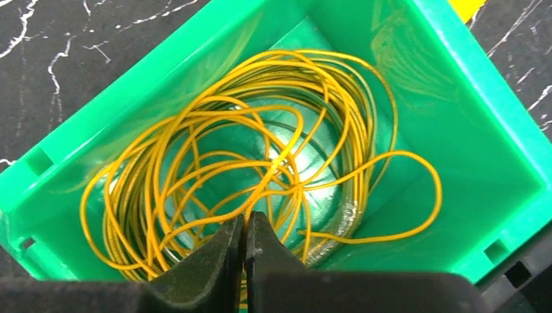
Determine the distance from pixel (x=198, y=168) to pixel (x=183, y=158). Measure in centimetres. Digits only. 0.9
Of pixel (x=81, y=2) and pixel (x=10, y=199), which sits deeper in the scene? pixel (x=81, y=2)
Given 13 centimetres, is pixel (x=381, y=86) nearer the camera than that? No
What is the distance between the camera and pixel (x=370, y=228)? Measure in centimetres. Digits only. 17.8
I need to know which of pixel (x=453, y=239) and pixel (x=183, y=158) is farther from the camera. pixel (x=183, y=158)
